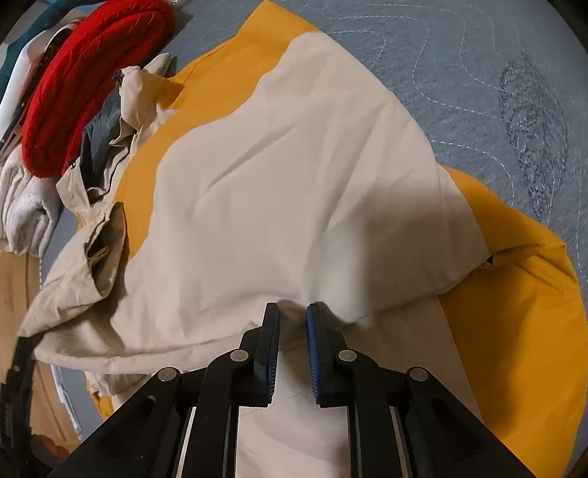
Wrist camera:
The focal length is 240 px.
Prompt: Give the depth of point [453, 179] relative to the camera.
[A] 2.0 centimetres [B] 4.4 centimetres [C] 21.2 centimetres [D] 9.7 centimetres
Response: [D]

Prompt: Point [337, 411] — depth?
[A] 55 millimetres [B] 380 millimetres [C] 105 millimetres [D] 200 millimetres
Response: [C]

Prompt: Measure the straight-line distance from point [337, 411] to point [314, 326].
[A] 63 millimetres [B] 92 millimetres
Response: [A]

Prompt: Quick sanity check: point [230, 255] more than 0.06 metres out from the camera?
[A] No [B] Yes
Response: [B]

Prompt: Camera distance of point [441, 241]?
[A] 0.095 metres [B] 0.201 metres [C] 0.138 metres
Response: [A]

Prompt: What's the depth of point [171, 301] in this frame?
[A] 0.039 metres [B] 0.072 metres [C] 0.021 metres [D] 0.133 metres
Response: [D]

